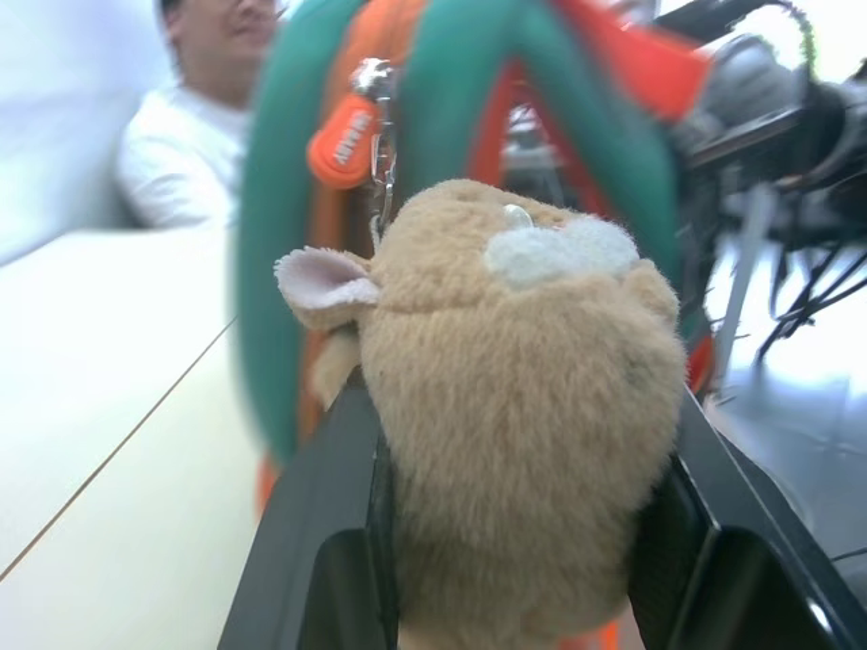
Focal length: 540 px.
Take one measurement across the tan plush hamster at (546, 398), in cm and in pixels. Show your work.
Physical span ≈ 3.9 cm
Endpoints: (391, 451), (684, 352)
Span in the image = sqrt((684 - 391)^2 + (451 - 352)^2) = 309 px
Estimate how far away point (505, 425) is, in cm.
6.2
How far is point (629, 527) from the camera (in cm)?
6.7
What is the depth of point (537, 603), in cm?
6.8
